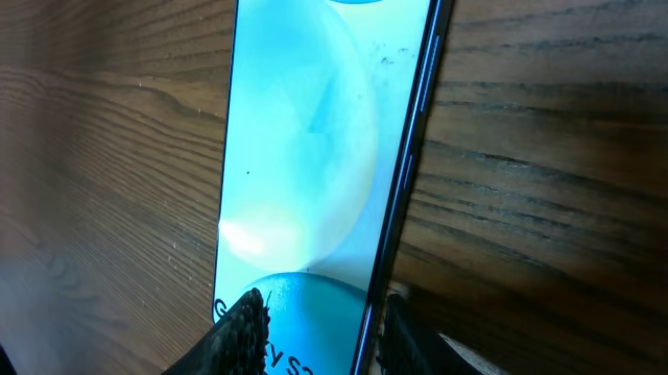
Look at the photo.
The lateral and vertical move bringing the gripper in line with the phone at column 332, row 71 is 0 mm right and 61 mm up.
The remaining forward travel before the fingers are even with the phone is 30 mm.
